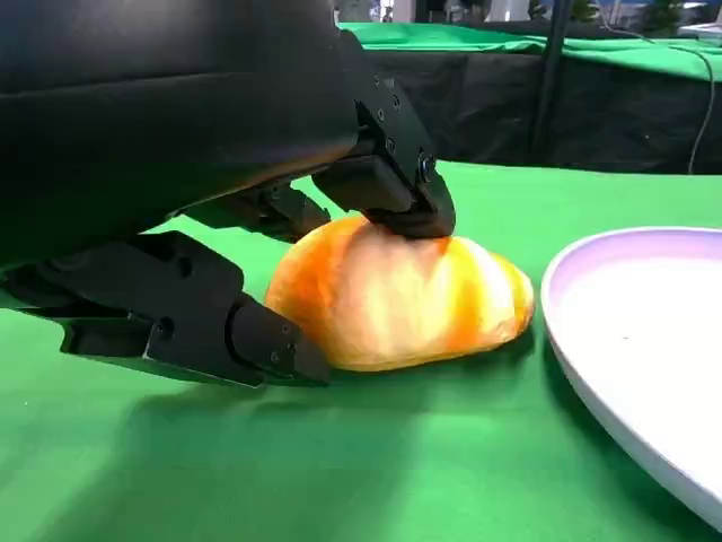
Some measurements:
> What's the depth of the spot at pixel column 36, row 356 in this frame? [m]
0.175m.
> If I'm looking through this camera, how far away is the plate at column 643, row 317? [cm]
Looks like 19.2cm.
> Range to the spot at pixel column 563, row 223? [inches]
Maybe 11.9in.
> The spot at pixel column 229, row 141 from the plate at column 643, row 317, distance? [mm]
The distance is about 194mm.
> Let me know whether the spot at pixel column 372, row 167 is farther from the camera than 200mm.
no
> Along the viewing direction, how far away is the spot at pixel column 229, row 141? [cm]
6.4cm or so.
